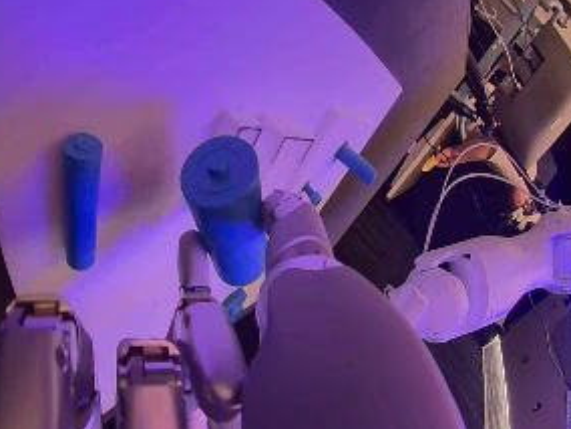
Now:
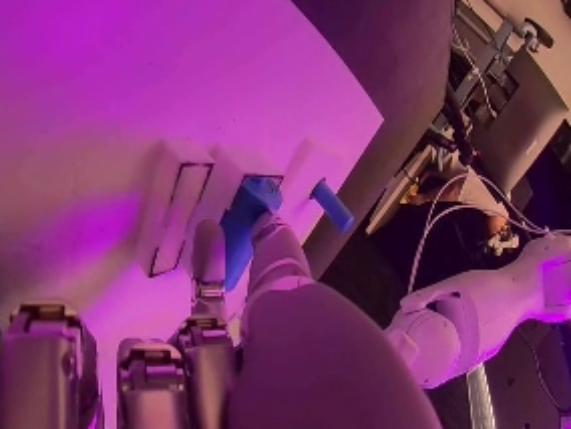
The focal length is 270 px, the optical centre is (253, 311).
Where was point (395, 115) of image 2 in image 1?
[414, 85]
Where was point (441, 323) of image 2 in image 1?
[451, 281]
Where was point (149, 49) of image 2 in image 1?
[222, 42]
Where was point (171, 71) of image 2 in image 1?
[235, 58]
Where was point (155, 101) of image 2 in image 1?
[222, 80]
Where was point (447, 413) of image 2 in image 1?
[461, 384]
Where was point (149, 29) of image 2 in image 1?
[223, 28]
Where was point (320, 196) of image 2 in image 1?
[344, 157]
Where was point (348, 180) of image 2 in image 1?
[370, 142]
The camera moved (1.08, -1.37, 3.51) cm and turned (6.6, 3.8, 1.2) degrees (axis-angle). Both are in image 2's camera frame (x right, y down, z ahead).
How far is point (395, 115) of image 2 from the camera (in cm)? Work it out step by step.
Match in image 1: (414, 85)
Lens distortion: too large to triangulate
Depth ≈ 28.9 cm
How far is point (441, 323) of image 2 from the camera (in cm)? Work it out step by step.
Match in image 1: (451, 281)
Lens distortion: too large to triangulate
Depth ≈ 27.5 cm
